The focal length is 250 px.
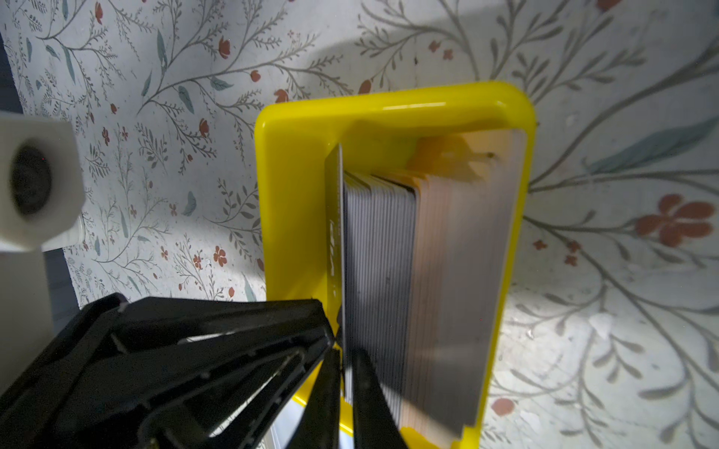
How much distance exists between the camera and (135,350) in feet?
0.321

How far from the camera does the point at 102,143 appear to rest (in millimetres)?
275

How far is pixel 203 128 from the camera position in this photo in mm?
184

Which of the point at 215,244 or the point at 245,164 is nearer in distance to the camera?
the point at 245,164

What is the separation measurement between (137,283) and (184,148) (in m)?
0.205

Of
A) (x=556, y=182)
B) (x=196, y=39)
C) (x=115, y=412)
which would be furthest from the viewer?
(x=196, y=39)

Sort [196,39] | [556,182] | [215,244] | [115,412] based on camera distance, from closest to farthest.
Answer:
[115,412] → [556,182] → [196,39] → [215,244]

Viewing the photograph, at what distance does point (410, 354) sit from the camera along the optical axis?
83mm

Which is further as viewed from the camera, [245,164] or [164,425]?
[245,164]

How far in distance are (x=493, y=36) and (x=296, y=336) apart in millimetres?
129

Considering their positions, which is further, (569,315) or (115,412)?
(569,315)

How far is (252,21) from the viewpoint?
0.144 m

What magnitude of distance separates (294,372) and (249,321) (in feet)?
0.090

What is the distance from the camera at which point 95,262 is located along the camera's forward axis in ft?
1.206

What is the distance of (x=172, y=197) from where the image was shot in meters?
0.225

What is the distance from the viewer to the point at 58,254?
459 millimetres

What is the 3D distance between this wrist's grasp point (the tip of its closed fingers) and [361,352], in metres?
0.010

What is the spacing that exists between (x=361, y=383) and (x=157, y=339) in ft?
0.270

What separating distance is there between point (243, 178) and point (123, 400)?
12.7 centimetres

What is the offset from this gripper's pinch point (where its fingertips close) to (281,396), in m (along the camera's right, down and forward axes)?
(-0.026, 0.019, 0.010)

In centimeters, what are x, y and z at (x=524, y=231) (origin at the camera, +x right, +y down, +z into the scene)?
(7.0, 0.4, 9.9)

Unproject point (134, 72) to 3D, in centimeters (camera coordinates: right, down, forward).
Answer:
(-18.2, -11.7, 21.5)

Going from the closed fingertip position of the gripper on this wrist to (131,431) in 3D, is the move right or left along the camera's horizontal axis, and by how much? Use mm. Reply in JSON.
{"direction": "left", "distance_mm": 61}

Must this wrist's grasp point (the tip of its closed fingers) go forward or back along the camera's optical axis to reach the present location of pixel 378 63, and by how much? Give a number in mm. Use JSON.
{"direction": "forward", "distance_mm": 20}

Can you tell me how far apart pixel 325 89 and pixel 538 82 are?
9.0cm

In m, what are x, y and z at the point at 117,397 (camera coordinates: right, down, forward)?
(-0.064, 0.047, 0.071)

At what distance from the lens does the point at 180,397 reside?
0.079 meters
